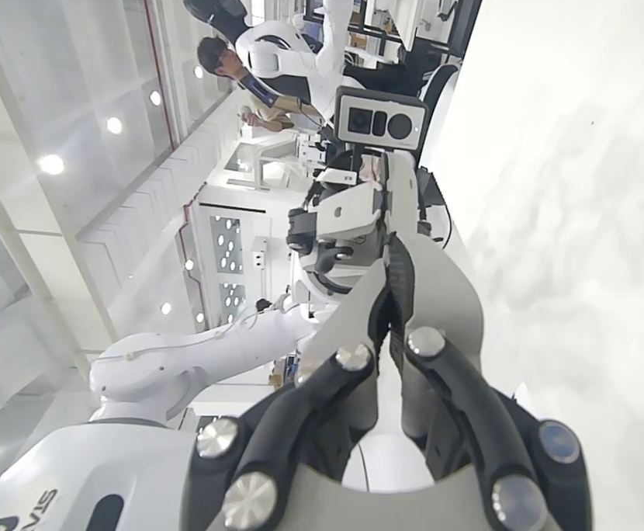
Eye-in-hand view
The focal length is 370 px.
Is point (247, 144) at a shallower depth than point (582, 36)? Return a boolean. False
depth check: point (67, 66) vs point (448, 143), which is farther Point (67, 66)
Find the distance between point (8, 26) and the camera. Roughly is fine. 13 ft
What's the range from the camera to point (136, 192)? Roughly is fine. 17 ft
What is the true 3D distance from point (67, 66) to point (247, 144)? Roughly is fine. 8 ft
